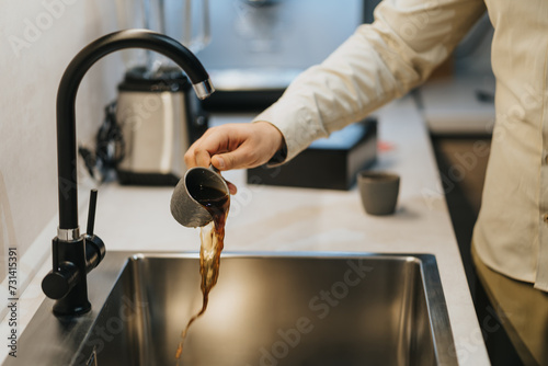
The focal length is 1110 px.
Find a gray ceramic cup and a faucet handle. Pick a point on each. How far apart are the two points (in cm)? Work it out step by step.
Gray ceramic cup: at (189, 195), depth ≈ 136.4 cm
Faucet handle: at (92, 212), depth ≈ 138.7 cm
Difference in the image plane ≈ 12.5 cm
Depth difference = 138.7 - 136.4 = 2.3 cm
Straight-line distance = √(difference in the image plane² + depth difference²) = √(12.5² + 2.3²) = 12.7 cm
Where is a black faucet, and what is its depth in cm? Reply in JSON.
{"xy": [68, 229], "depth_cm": 133.9}
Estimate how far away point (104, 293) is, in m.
1.443
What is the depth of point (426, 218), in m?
1.751
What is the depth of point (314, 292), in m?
1.563
